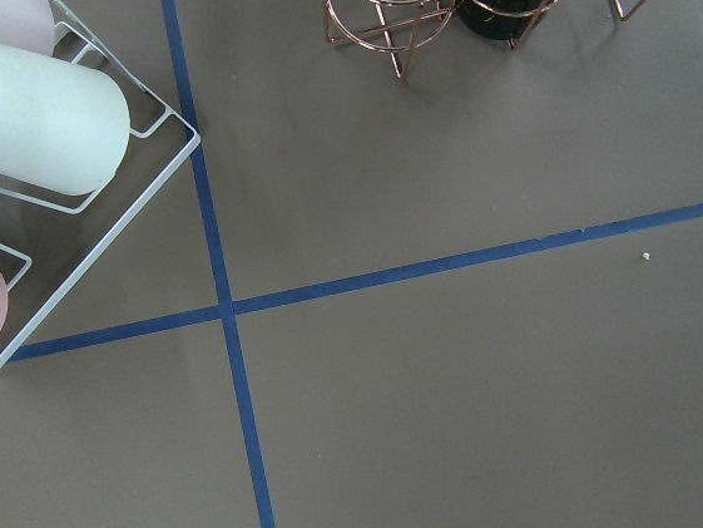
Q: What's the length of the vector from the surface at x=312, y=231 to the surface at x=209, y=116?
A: 115mm
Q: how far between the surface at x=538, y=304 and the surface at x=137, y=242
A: 295mm
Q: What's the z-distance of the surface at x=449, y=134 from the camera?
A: 434mm
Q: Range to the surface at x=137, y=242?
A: 423mm
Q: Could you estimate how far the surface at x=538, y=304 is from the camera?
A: 426mm
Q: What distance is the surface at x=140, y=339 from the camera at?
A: 418mm
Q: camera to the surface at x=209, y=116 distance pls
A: 431mm
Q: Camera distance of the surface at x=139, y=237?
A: 424mm
